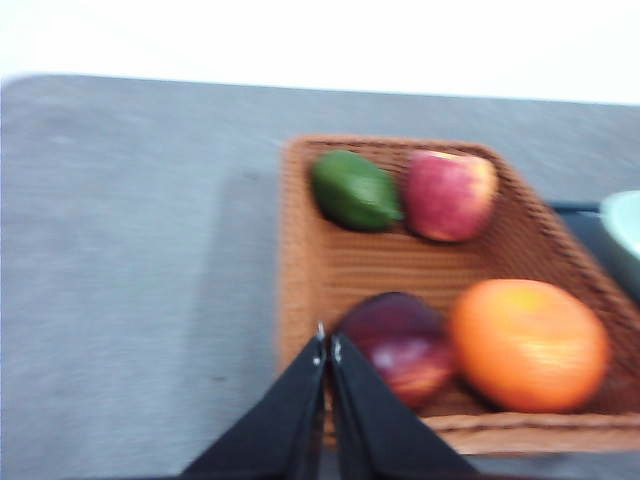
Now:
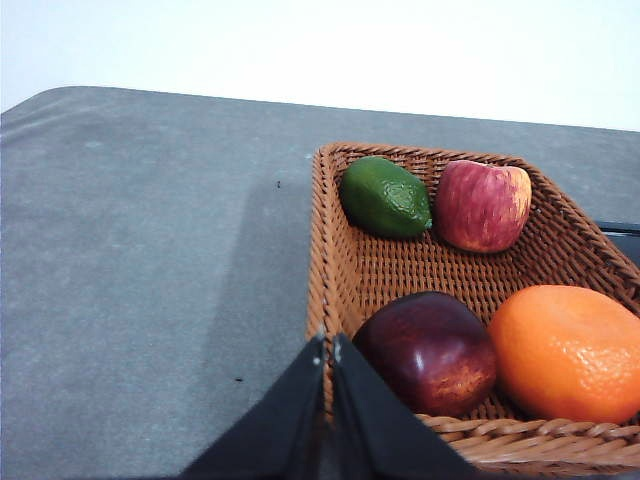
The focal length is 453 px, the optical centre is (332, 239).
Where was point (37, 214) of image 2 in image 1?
[9, 218]
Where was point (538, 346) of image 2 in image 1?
[491, 340]
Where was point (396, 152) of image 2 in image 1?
[363, 143]
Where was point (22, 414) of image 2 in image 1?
[14, 424]
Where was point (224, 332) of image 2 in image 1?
[203, 332]
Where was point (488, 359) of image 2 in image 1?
[446, 356]
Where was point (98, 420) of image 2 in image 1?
[87, 426]
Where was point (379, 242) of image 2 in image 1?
[349, 234]
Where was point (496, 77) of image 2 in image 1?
[465, 54]
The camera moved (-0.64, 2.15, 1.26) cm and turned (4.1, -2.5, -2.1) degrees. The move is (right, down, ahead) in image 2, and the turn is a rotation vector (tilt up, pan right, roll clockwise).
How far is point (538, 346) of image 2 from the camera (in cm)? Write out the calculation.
Same point in image 1: (491, 340)
Lens distortion: small
Without the rotation = (491, 340) rotated by (-4.1, 2.5, 2.1) degrees = (512, 383)
Disparity in y = 383 - 346 = 37 px
Pixels from centre = 383 - 239 = 144 px
Depth = (focal length * move down - pixels from centre * move ahead) / disparity = (453 * 2.15 - 144 * 1.26) / 37 = (973.95 - 181.44) / 37 = 792.51 / 37 = 21.4 cm
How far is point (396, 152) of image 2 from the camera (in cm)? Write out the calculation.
Same point in image 1: (363, 143)
Lens distortion: small
Without the rotation = (363, 143) rotated by (-4.1, 2.5, 2.1) degrees = (385, 178)
Disparity in y = 178 - 152 = 26 px
Pixels from centre = 178 - 239 = -61 px
Depth = (focal length * move down - pixels from centre * move ahead) / disparity = (453 * 2.15 - (-61) * 1.26) / 26 = (973.95 - (-76.86)) / 26 = 1050.81 / 26 = 40.4 cm
